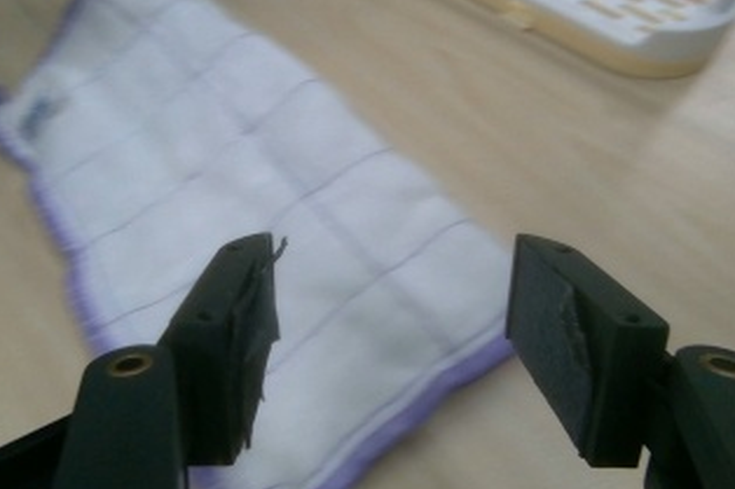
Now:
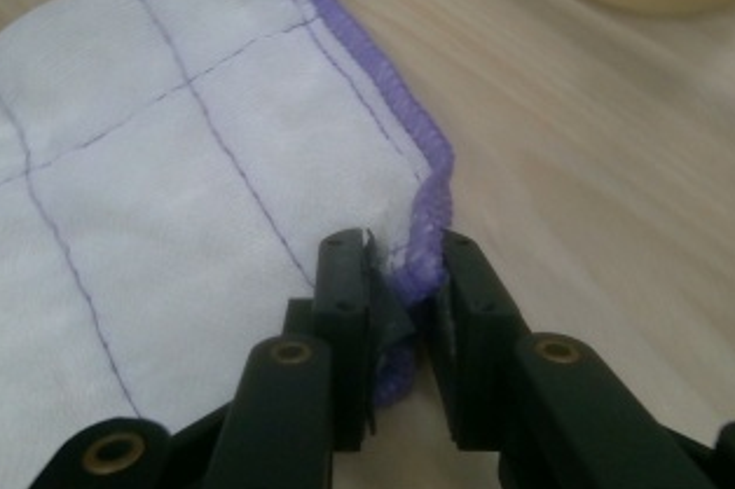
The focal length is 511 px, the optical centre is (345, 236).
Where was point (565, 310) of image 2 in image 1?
[602, 211]
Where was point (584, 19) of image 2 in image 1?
[604, 78]
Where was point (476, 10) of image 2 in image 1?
[542, 70]
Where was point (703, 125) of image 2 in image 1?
[674, 129]
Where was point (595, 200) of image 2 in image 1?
[616, 161]
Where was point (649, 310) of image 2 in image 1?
[650, 212]
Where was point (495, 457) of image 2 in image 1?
on the gripper
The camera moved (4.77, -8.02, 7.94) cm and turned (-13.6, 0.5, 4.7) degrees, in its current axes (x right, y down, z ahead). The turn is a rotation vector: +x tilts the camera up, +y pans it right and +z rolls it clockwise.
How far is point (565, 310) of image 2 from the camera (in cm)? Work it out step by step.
In image 1: (602, 211)
Lens distortion: small
With the camera's turn undone = (602, 211) rotated by (13.6, -0.5, -4.7) degrees = (600, 64)
Parallax in y = 64 - 310 = -246 px
Pixels from centre = 64 - 236 = -172 px
Depth = (focal length · move down - pixels from centre · move ahead) / parallax = (511 · (-8.02) - (-172) · 7.94) / (-246) = (-4098.22 - (-1365.68)) / (-246) = -2732.54 / (-246) = 11.1 cm
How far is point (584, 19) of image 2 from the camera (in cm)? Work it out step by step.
In image 1: (604, 78)
Lens distortion: small
With the camera's turn undone = (604, 78) rotated by (13.6, -0.5, -4.7) degrees = (608, -91)
Parallax in y = -91 - 19 = -110 px
Pixels from centre = -91 - 236 = -327 px
Depth = (focal length · move down - pixels from centre · move ahead) / parallax = (511 · (-8.02) - (-327) · 7.94) / (-110) = (-4098.22 - (-2596.38)) / (-110) = -1501.84 / (-110) = 13.7 cm
